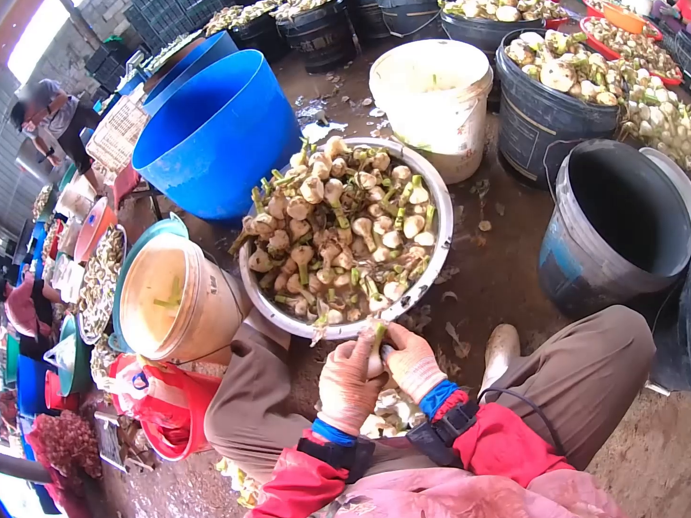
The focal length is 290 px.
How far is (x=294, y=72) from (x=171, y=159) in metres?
1.153

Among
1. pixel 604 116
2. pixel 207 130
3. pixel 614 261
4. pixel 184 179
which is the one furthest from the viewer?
pixel 184 179

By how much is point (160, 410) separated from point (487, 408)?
654 mm

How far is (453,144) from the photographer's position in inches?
27.11

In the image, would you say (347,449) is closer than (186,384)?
Yes

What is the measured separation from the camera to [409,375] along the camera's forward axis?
1.143 feet

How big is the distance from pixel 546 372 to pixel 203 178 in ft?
3.008

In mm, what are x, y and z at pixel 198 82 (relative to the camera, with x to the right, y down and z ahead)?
(-594, -678, 874)

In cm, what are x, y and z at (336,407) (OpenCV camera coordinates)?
(-1.6, 19.7, 35.3)

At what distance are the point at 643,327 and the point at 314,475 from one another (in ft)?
1.437

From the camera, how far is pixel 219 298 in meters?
0.637

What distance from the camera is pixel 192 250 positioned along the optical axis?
1.933 feet

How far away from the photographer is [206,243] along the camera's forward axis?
117.7cm

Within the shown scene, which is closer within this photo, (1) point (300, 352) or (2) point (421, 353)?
(2) point (421, 353)

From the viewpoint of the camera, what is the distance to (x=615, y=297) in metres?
0.367

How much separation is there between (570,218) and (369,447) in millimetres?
486

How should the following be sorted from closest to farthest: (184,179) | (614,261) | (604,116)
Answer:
(614,261), (604,116), (184,179)

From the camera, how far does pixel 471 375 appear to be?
0.609m

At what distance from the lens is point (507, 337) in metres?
0.587

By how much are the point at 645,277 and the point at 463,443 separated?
0.398 m

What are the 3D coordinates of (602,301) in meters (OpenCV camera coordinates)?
(0.525, 0.087, 0.420)

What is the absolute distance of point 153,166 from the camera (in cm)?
69.3

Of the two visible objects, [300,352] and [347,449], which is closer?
[347,449]
